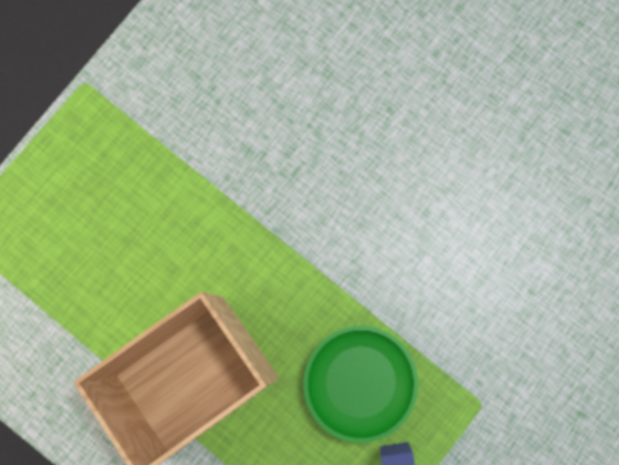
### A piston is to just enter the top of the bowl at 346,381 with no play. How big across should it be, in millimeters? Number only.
111

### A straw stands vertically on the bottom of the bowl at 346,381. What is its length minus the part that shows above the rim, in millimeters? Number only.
25

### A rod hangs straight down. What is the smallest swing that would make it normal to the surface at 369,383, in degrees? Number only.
0

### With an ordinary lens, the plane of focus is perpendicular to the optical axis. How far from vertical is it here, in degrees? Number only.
81

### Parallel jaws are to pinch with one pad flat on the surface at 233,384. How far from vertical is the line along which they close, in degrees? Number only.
0

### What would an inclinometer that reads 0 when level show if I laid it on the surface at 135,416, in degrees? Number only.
89

